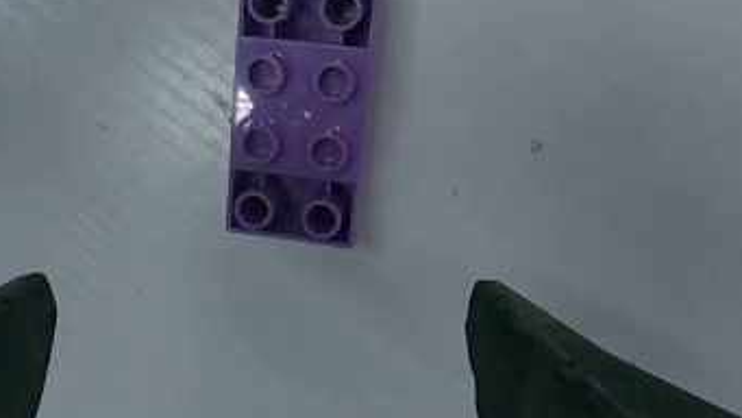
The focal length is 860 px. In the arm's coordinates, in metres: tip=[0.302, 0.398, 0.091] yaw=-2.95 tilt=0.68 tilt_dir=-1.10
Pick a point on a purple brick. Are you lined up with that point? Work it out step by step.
Purple brick: at (303, 103)
Where the gripper would land if lowered straight down: (317, 222)
Gap right in the image ≈ -0.004 m
Gap up in the image ≈ 0.027 m
Image right, in the arm's axes = (cos(yaw), sin(yaw)) = (cos(-2.95), sin(-2.95)) = (-0.982, -0.190)
Image up, in the arm's axes = (-sin(yaw), cos(yaw)) = (0.190, -0.982)
Move = gap right · image right + gap up · image up = -0.004 · (-0.982, -0.190) + 0.027 · (0.190, -0.982) = (0.009, -0.026) m
Target = tip + move = (0.302, 0.398) + (0.009, -0.026) = (0.311, 0.372) m
Distance to move = √(0.009² + (-0.026)²) = 0.028 m
Lined up (within 0.02 m)? 0.028 ≥ 0.02, so no
